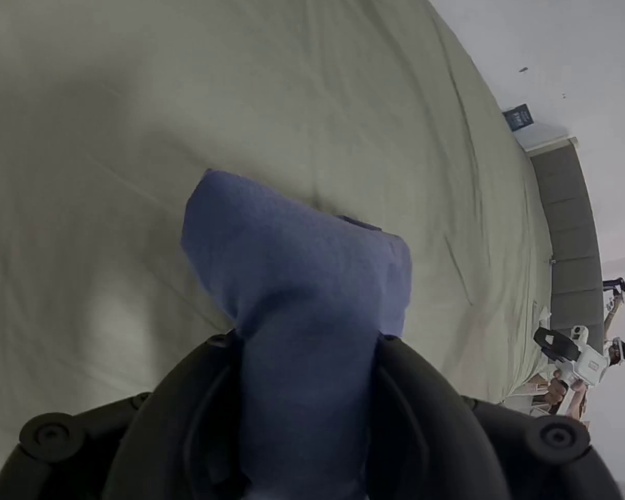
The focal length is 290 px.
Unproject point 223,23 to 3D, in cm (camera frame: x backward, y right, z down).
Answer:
(-16.8, -6.8, -16.8)

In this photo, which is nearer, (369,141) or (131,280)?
(131,280)

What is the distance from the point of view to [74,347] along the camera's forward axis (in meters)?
0.105

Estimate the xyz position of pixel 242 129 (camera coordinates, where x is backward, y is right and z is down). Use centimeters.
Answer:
(-17.9, -4.7, -7.9)

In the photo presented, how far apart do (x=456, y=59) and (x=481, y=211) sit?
45.9 cm

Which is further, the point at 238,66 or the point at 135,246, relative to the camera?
the point at 238,66

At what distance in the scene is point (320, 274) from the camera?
0.097m

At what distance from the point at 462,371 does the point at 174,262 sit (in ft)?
1.366

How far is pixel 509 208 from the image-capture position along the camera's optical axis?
27.33 inches

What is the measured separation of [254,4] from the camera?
0.187 m

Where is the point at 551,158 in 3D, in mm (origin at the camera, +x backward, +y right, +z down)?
(-1197, 1310, -434)

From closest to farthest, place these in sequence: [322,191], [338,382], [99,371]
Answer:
[338,382]
[99,371]
[322,191]

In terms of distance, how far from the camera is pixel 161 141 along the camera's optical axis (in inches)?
5.60

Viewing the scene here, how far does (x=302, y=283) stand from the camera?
0.310ft

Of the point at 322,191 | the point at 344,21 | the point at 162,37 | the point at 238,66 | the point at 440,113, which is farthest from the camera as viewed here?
the point at 440,113

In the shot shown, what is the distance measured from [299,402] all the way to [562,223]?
161.5 cm

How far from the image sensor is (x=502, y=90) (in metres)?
1.023

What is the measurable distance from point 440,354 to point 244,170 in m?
0.313

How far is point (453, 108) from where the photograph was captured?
18.64 inches

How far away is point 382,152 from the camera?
0.283 meters

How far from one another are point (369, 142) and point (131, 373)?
0.268 meters

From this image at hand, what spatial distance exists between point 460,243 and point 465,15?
3.077ft
